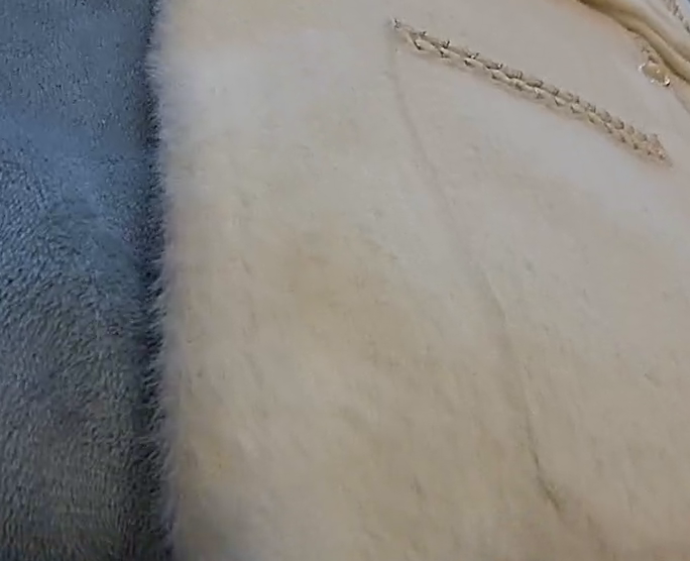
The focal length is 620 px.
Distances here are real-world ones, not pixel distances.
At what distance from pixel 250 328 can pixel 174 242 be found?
2.3cm

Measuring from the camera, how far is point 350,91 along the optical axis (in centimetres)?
16.6

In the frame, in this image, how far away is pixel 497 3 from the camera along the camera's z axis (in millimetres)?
268

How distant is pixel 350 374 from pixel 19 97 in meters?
0.104

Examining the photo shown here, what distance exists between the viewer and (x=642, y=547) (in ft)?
0.404

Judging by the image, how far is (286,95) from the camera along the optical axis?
15.2 centimetres

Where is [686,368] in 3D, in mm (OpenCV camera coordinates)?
(101, 21, 164)

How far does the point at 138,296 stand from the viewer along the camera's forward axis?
0.389ft

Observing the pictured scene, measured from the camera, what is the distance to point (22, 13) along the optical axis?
15.1 cm

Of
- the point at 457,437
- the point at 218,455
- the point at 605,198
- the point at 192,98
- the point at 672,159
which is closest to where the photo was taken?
the point at 218,455

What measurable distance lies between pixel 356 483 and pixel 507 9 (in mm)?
248

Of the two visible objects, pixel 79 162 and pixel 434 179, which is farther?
pixel 434 179

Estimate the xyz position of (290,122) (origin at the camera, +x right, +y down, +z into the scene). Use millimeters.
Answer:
(-13, -38, 145)

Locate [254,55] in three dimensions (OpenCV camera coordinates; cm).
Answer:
(-2.3, -6.1, 15.9)

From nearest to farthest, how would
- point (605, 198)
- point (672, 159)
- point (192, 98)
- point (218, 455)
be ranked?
point (218, 455)
point (192, 98)
point (605, 198)
point (672, 159)

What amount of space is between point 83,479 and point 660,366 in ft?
0.482

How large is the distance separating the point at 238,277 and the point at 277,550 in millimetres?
48

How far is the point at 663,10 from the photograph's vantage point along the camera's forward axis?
16.43 inches

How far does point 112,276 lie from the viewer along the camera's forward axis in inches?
4.63

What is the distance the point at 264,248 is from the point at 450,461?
5.3cm

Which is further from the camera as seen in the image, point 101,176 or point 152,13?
point 152,13

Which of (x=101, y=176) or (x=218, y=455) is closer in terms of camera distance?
(x=218, y=455)

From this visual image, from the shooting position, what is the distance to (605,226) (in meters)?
0.187
